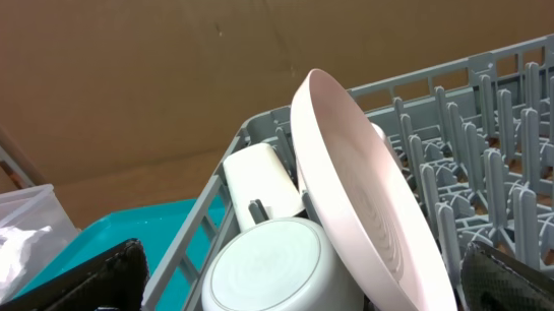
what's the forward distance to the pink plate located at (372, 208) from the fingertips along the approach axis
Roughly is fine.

139 millimeters.

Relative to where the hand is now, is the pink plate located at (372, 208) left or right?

Right.

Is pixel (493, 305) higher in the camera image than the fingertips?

No.

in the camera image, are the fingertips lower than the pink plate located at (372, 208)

Yes.

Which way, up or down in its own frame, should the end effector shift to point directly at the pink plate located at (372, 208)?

Down.

